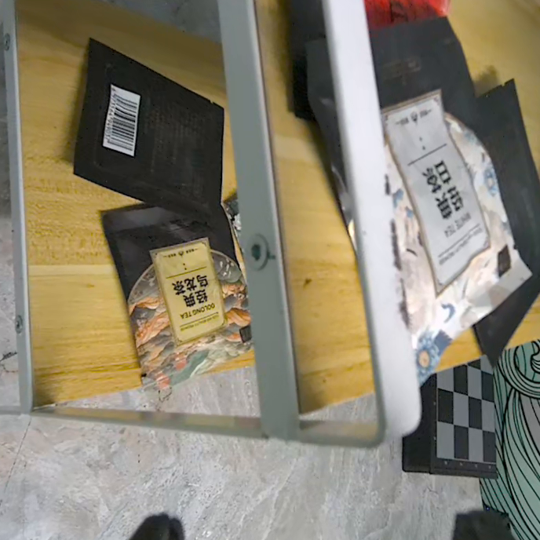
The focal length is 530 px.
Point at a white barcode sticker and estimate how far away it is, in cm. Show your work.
Location: (122, 114)
Edges: (118, 151), (125, 90)
Span in pixels = √((125 - 118)² + (151 - 90)²) = 61 px
Actual span ≈ 3.3 cm
Depth = focal length · actual span / span in pixels = 530 · 3.3 / 61 = 28.7 cm
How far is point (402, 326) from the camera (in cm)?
10.3
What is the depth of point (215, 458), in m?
0.474
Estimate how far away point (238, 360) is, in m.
0.314
